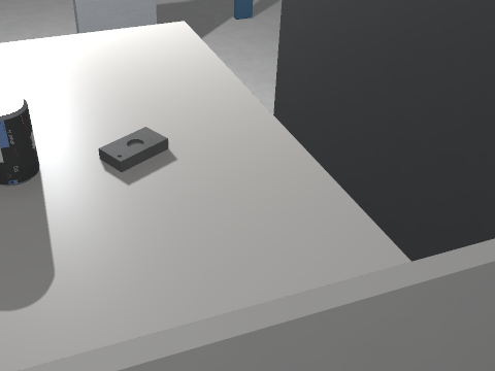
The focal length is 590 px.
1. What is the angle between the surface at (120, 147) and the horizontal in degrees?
Approximately 0 degrees
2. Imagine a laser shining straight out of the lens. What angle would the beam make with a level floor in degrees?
Approximately 35 degrees
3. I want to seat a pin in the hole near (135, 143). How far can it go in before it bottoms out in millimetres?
Approximately 4 millimeters
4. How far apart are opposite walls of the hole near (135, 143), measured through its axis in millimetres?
Approximately 26 millimeters
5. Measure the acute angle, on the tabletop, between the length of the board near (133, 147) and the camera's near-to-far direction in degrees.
Approximately 40 degrees
